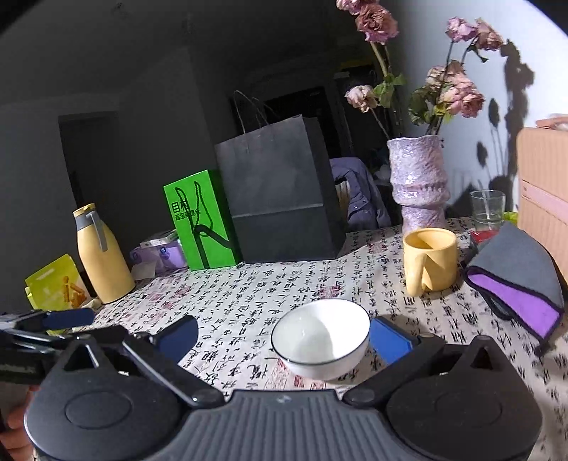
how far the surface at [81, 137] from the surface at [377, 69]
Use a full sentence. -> Measured point to point, the surface at [81, 137] and the surface at [377, 69] are 363.1 centimeters apart.
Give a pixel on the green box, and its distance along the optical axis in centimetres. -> [201, 220], 70.1 centimeters
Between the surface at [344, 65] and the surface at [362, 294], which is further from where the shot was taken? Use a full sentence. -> Of the pair the surface at [362, 294] and the surface at [344, 65], the one farther out is the surface at [344, 65].
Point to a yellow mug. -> [430, 261]
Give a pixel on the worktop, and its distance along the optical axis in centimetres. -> [249, 294], 54.4 centimeters
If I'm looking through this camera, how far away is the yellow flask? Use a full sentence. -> The z-distance from the camera to the yellow flask is 66.3 centimeters.
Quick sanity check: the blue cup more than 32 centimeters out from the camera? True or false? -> I'd need a view that shows the blue cup, and this one doesn't.
